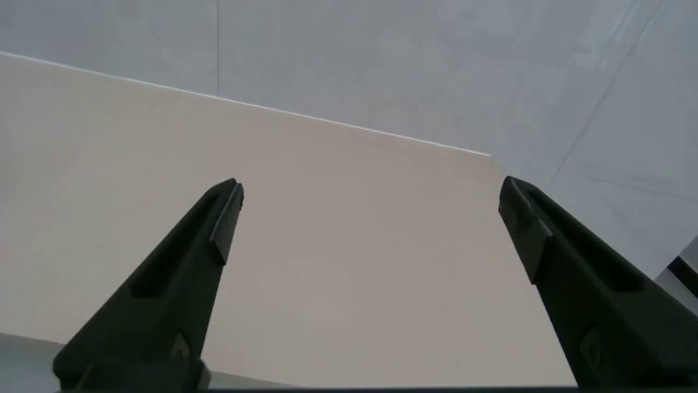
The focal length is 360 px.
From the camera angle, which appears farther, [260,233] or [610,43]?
[610,43]

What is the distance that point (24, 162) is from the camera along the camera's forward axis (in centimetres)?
41.8

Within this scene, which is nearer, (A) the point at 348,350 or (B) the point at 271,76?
(A) the point at 348,350

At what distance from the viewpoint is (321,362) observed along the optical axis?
0.315 metres

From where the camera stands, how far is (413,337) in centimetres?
35.0

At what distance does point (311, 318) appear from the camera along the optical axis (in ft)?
1.123

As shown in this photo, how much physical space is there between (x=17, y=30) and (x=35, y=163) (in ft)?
1.678

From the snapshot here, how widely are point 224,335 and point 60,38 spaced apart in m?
0.770

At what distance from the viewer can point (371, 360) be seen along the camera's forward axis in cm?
32.6

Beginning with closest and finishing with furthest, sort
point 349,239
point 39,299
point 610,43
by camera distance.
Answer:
point 39,299 → point 349,239 → point 610,43

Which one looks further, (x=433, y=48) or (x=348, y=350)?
(x=433, y=48)

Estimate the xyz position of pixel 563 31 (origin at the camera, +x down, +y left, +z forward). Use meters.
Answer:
(-0.304, -0.402, 0.657)

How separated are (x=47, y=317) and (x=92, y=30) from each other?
659 millimetres

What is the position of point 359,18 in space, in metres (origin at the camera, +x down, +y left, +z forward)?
(-0.335, -0.024, 0.673)

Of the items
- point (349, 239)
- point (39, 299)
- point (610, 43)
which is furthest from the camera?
point (610, 43)

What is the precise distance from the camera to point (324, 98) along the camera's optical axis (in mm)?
763

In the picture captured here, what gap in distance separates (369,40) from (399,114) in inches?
6.47

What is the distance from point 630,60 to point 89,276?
0.907m

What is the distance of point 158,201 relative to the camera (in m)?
0.413

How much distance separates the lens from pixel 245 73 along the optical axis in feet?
2.449

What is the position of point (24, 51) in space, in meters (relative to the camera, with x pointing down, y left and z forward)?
(-0.293, 0.657, 0.728)

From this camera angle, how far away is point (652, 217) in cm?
86.8

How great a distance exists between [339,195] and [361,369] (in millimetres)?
231
